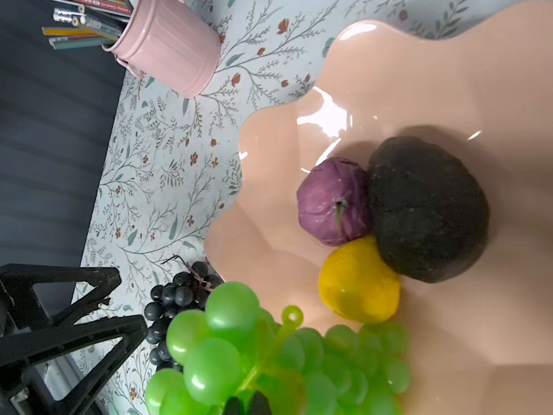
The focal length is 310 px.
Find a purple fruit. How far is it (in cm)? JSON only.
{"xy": [332, 192], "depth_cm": 19.9}
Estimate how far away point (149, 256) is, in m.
0.447
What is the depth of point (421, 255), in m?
0.163
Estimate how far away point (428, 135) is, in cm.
19.9
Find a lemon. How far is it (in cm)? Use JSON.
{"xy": [359, 284], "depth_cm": 18.5}
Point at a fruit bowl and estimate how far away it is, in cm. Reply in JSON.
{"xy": [526, 332], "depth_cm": 15.1}
